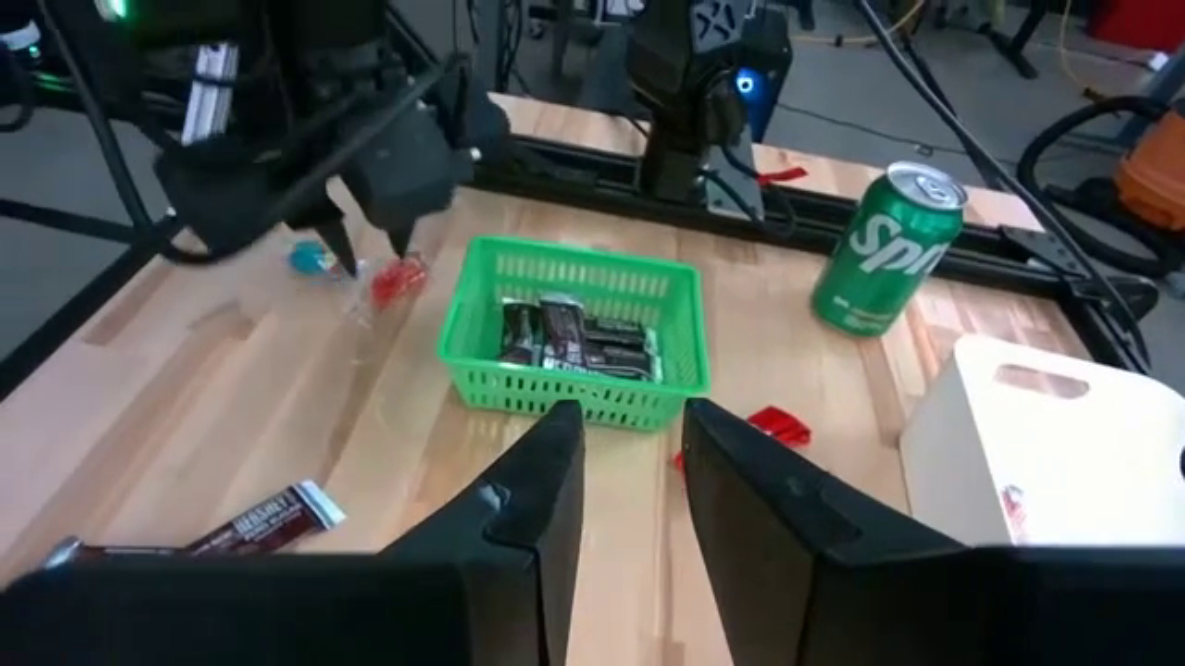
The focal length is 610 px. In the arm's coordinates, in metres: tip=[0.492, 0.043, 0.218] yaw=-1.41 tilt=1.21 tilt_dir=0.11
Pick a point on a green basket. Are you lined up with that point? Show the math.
Green basket: pixel (632, 287)
Going straight down, the gripper lands: below the picture
Error right in the picture ≈ 0.040 m
Error up in the picture ≈ 0.261 m
Picture right, in the arm's axes = (cos(yaw), sin(yaw)) = (cos(-1.41), sin(-1.41)) = (0.160, -0.987)
Picture up, in the arm's axes = (-sin(yaw), cos(yaw)) = (0.987, 0.160)
Move = error right * picture right + error up * picture up = 0.040 * (0.160, -0.987) + 0.261 * (0.987, 0.160) = (0.264, 0.002) m
Target = tip + move = (0.492, 0.043) + (0.264, 0.002) = (0.756, 0.045) m
Distance to move = sqrt(0.264^2 + 0.002^2) = 0.264 m
Lined up (within 0.02 m)? 0.264 >= 0.02, so no
